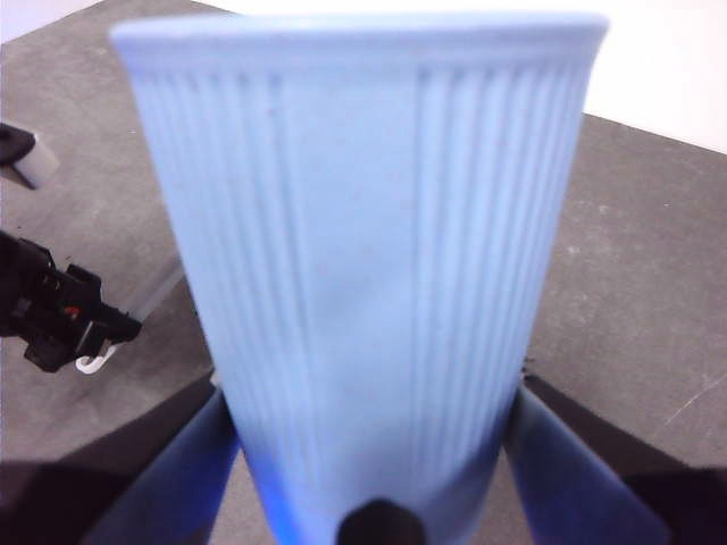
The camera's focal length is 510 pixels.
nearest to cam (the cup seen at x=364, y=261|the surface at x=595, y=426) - The cup seen at x=364, y=261.
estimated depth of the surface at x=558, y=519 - 9.4 cm.
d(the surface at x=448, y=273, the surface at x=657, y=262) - 53.7 cm.
